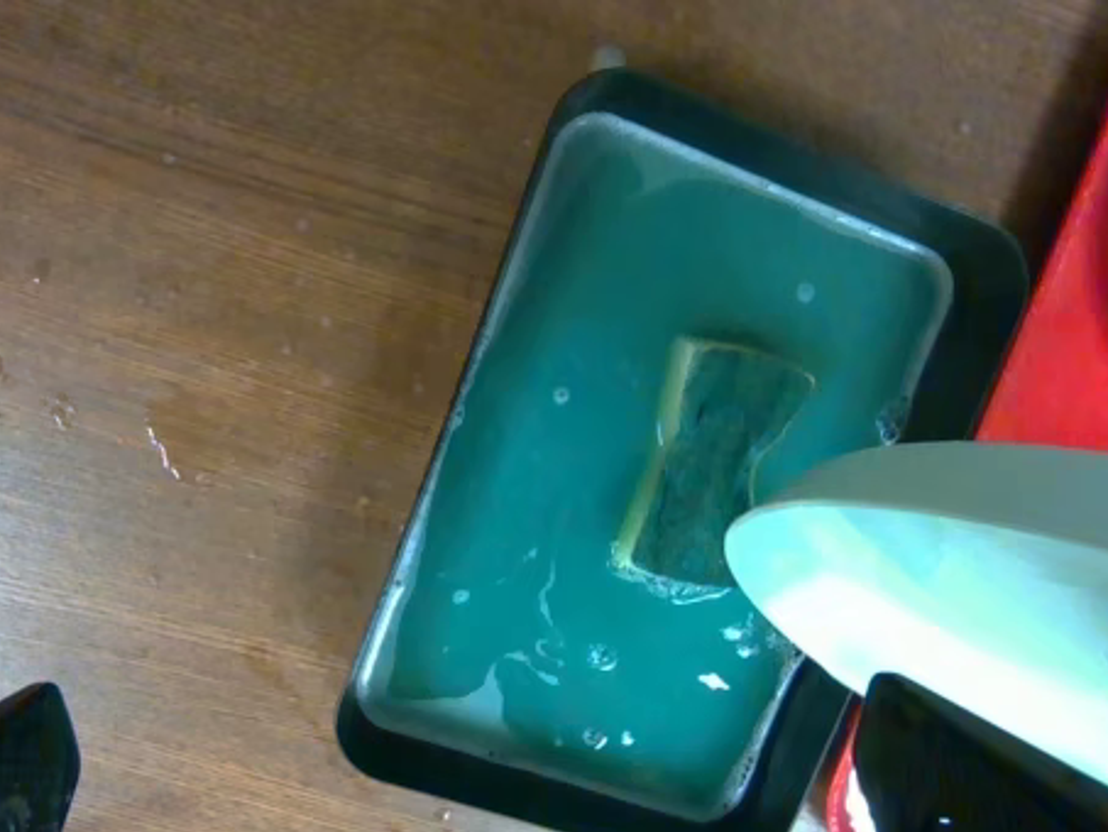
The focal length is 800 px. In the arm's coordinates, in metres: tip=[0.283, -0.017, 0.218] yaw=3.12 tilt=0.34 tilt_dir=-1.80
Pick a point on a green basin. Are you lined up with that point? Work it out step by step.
Green basin: at (495, 419)
Where the gripper would land: (429, 460)
Offset right in the picture ≈ 0.026 m
Offset up in the picture ≈ 0.017 m
Picture right, in the arm's axes = (cos(yaw), sin(yaw)) = (cos(3.12), sin(3.12)) = (-1.000, 0.022)
Picture up, in the arm's axes = (-sin(yaw), cos(yaw)) = (-0.022, -1.000)
Move = offset right * picture right + offset up * picture up = 0.026 * (-1.000, 0.022) + 0.017 * (-0.022, -1.000) = (-0.026, -0.016) m
Goal = tip + move = (0.283, -0.017) + (-0.026, -0.016) = (0.257, -0.033) m
Length of the move = sqrt((-0.026)^2 + (-0.016)^2) = 0.031 m
Lined up (within 0.02 m)? 0.031 >= 0.02, so no
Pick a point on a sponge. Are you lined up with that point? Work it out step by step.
Sponge: at (710, 466)
Where the gripper would land: (429, 460)
Offset right in the picture ≈ 0.109 m
Offset up in the picture ≈ -0.001 m
Picture right, in the arm's axes = (cos(yaw), sin(yaw)) = (cos(3.12), sin(3.12)) = (-1.000, 0.022)
Picture up, in the arm's axes = (-sin(yaw), cos(yaw)) = (-0.022, -1.000)
Move = offset right * picture right + offset up * picture up = 0.109 * (-1.000, 0.022) + (-0.001) * (-0.022, -1.000) = (-0.109, 0.003) m
Goal = tip + move = (0.283, -0.017) + (-0.109, 0.003) = (0.174, -0.014) m
Length of the move = sqrt((-0.109)^2 + 0.003^2) = 0.109 m
Lined up (within 0.02 m)? 0.109 >= 0.02, so no
